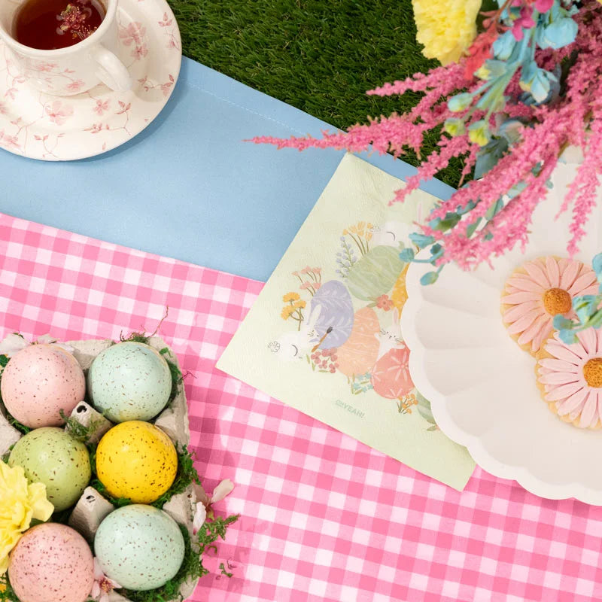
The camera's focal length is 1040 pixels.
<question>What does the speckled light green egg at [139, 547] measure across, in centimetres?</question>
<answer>4.6 centimetres.</answer>
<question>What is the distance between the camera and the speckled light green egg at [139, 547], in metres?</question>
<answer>0.527 metres.</answer>
